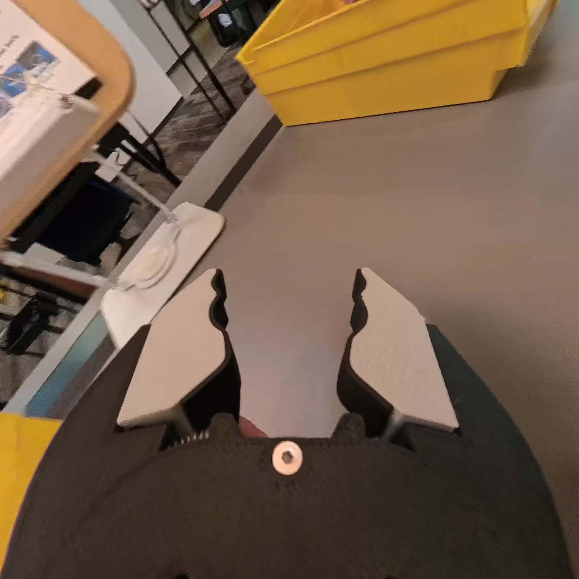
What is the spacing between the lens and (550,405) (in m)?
0.12

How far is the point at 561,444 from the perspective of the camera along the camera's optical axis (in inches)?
4.49

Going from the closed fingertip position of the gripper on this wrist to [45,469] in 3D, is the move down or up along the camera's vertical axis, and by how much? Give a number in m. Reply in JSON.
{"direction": "down", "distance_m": 0.048}

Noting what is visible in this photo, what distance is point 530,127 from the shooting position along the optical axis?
0.625ft

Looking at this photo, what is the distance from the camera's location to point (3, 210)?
218 mm

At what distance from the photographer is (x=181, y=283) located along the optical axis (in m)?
0.33

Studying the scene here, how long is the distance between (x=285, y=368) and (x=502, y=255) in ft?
0.57

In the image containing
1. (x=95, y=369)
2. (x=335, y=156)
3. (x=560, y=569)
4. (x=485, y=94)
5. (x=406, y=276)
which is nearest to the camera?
(x=560, y=569)

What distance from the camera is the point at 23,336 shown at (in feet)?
4.57

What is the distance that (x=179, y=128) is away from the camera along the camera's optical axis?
11.034ft

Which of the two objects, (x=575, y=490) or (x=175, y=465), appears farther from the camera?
(x=575, y=490)

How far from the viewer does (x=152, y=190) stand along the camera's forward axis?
8.914ft

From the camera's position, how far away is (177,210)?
426 mm

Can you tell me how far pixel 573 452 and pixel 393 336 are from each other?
0.12 metres

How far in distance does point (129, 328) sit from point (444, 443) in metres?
0.37

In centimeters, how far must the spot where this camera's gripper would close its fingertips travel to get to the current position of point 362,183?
16.4

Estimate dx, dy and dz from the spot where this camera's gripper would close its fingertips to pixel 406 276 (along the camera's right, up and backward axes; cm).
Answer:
(8.9, -0.1, -4.2)

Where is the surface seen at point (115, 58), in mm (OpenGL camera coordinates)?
(-163, 218, -229)

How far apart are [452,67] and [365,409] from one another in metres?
0.29

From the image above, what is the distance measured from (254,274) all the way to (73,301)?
186.3 centimetres

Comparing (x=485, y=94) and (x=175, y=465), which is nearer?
(x=175, y=465)

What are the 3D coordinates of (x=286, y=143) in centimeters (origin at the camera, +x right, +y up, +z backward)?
(-0.4, 21.4, -35.7)

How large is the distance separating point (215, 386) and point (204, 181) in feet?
1.47

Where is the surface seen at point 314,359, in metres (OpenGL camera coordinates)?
(0.020, -0.054, -0.190)

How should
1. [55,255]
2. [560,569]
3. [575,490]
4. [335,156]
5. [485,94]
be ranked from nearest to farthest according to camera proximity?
[560,569] < [575,490] < [485,94] < [335,156] < [55,255]

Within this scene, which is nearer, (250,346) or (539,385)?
(539,385)

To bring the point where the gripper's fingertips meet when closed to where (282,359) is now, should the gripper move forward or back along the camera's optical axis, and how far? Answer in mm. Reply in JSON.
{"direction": "forward", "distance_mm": 62}
